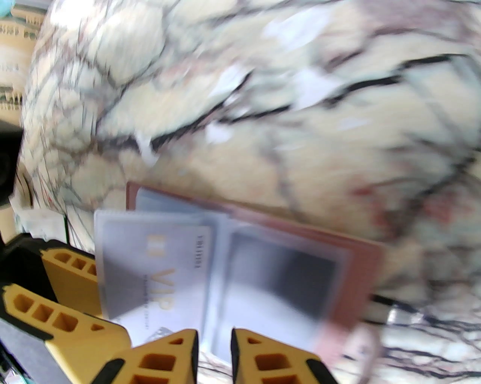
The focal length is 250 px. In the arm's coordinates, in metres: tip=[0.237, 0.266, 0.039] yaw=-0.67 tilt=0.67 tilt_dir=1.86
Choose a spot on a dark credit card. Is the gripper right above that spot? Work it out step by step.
Dark credit card: at (281, 277)
Spot straight below the gripper: (256, 289)
Gap right in the image ≈ 0.012 m
Gap up in the image ≈ 0.009 m
Image right, in the arm's axes = (cos(yaw), sin(yaw)) = (cos(-0.67), sin(-0.67)) = (0.784, -0.621)
Image up, in the arm's axes = (-sin(yaw), cos(yaw)) = (0.621, 0.784)
Move = gap right × image right + gap up × image up = 0.012 × (0.784, -0.621) + 0.009 × (0.621, 0.784) = (0.015, 0.000) m
Goal = tip + move = (0.237, 0.266) + (0.015, 0.000) = (0.252, 0.266) m
Distance to move = √(0.015² + 0.000²) = 0.015 m
Lined up (within 0.02 m)? 0.015 < 0.02, so yes
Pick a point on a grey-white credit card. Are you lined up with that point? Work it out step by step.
Grey-white credit card: at (149, 269)
Spot straight below the gripper: (256, 289)
Gap right in the image ≈ -0.044 m
Gap up in the image ≈ 0.010 m
Image right, in the arm's axes = (cos(yaw), sin(yaw)) = (cos(-0.67), sin(-0.67)) = (0.784, -0.621)
Image up, in the arm's axes = (-sin(yaw), cos(yaw)) = (0.621, 0.784)
Move = gap right × image right + gap up × image up = -0.044 × (0.784, -0.621) + 0.010 × (0.621, 0.784) = (-0.028, 0.035) m
Goal = tip + move = (0.237, 0.266) + (-0.028, 0.035) = (0.209, 0.301) m
Distance to move = √((-0.028)² + 0.035²) = 0.045 m
Lined up (within 0.02 m)? 0.045 ≥ 0.02, so no
